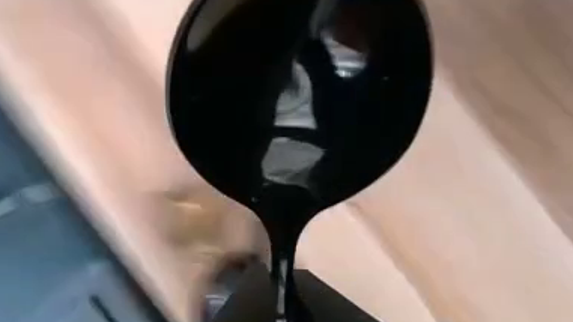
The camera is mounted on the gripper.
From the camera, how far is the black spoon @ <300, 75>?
0.093 m
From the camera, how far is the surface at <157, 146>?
0.218 m
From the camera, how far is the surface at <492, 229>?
0.160 m
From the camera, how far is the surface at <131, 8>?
0.200 m
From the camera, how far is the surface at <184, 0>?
0.187 m
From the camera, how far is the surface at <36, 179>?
0.269 m
